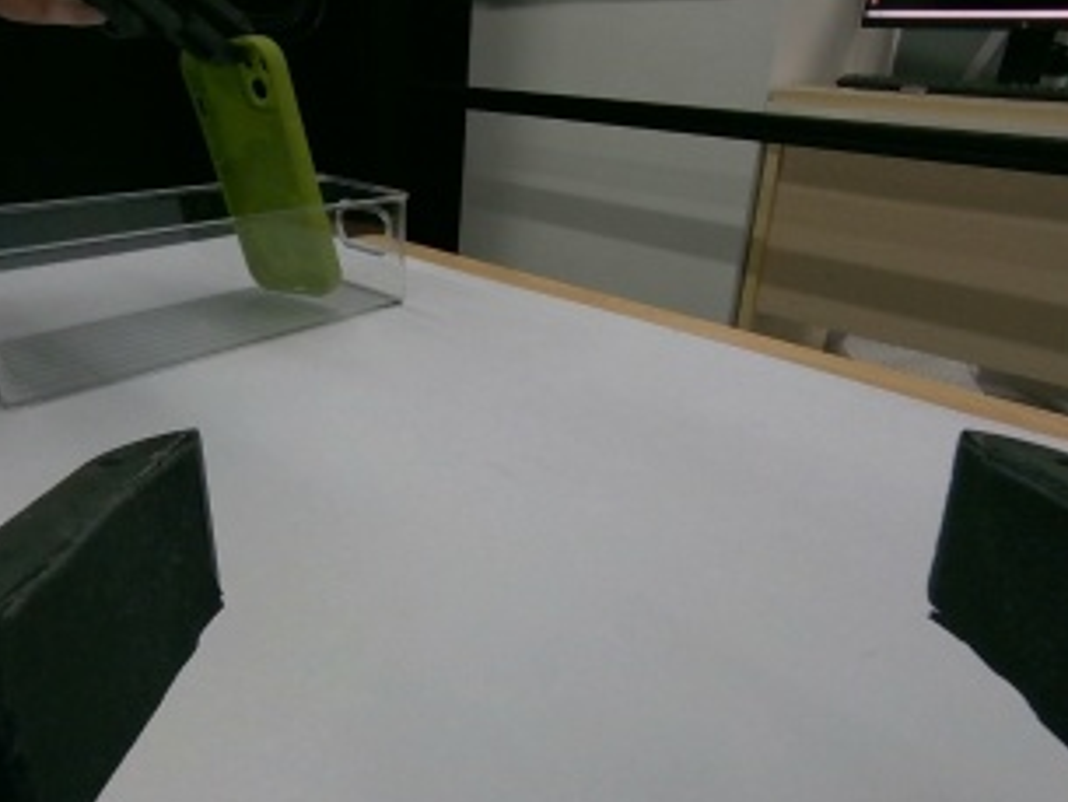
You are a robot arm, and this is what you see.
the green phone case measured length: 5.2 inches
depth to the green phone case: 17.3 inches
